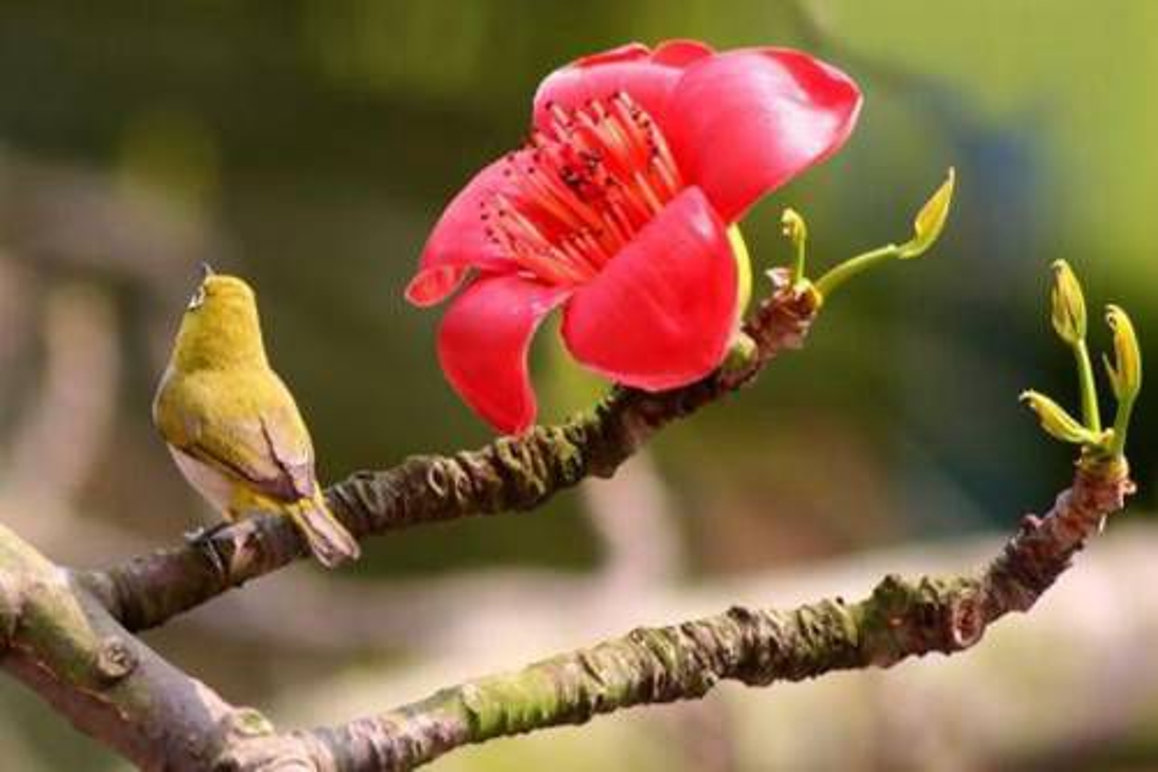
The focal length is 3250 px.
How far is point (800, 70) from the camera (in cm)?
101.9
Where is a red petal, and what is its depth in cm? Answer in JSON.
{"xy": [659, 301], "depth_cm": 97.1}
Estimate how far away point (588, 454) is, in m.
1.066
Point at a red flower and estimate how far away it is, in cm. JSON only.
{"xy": [625, 218], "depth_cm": 104.4}
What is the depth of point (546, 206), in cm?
106.3
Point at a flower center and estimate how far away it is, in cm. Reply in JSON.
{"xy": [581, 190], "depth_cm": 105.8}
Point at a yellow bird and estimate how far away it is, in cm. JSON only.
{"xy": [241, 421], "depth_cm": 103.1}
